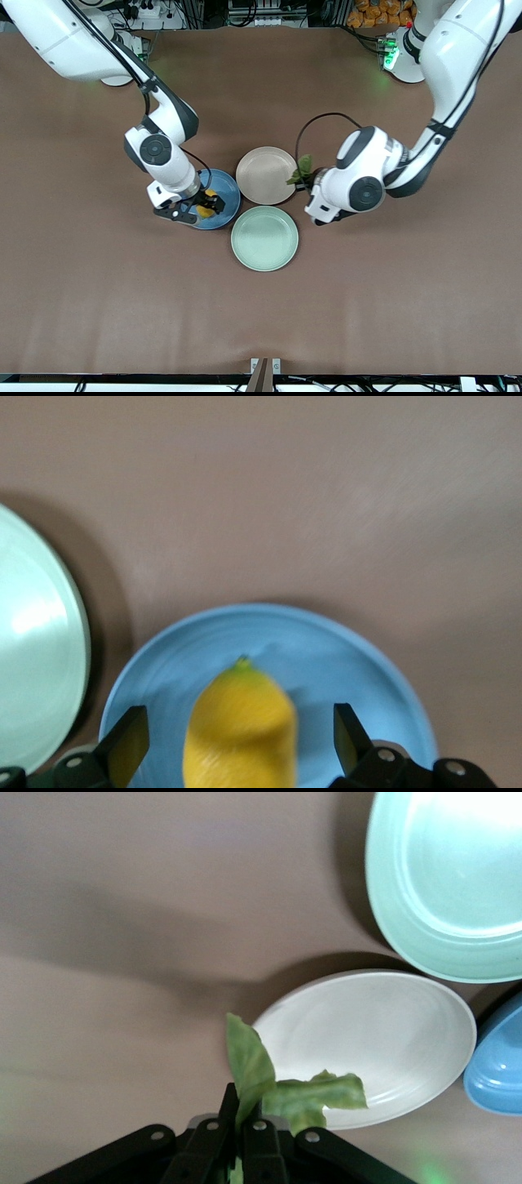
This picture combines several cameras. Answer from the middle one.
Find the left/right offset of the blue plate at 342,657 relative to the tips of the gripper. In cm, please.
right: 5.8 centimeters

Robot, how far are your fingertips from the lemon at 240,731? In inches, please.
0.5 inches

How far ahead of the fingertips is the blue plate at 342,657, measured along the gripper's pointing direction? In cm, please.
2.2 centimeters

